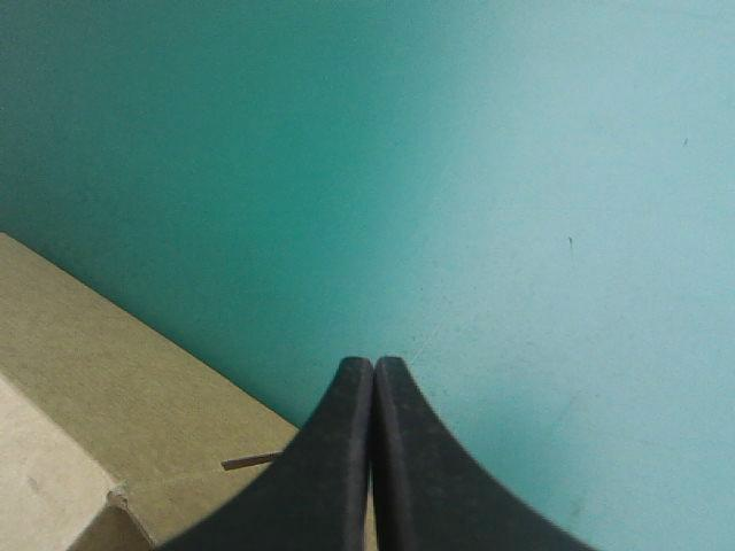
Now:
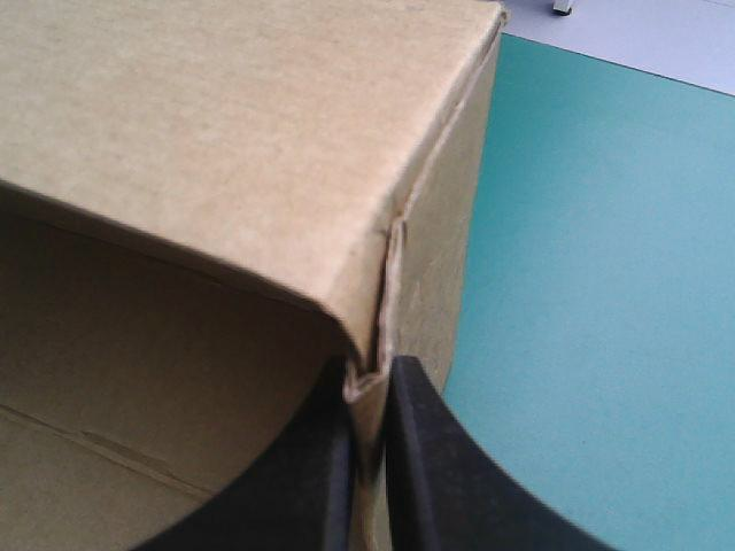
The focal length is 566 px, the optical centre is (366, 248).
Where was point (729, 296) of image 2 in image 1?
[511, 153]
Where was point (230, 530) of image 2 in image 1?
on the gripper
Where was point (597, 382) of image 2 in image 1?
[417, 252]
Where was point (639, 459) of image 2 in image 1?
[446, 299]
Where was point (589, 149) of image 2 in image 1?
[400, 42]
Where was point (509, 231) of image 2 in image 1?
[344, 143]
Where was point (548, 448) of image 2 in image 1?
[386, 308]
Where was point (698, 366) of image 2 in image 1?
[487, 219]
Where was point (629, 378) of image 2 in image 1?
[439, 242]
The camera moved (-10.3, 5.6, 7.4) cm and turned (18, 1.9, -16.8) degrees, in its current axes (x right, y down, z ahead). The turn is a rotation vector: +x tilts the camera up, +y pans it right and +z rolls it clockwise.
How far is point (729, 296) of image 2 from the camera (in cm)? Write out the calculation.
Match in image 1: (511, 153)
Lens distortion: small
With the camera's turn undone = (511, 153) rotated by (-18, -1.9, 16.8) degrees = (488, 373)
Disparity in x = 488 - 729 = -241 px
Pixels from centre = 488 - 366 = 122 px
Depth = (focal length · move right - pixels from centre · move ahead) / disparity = (566 · (-10.3) - 122 · 7.4) / (-241) = (-5829.8 - 902.8) / (-241) = -6732.6 / (-241) = 27.9 cm
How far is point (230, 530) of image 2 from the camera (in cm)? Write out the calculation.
Match in image 1: it moves with the camera, so can't triangulate
Depth by eye ≈ 6.2 cm
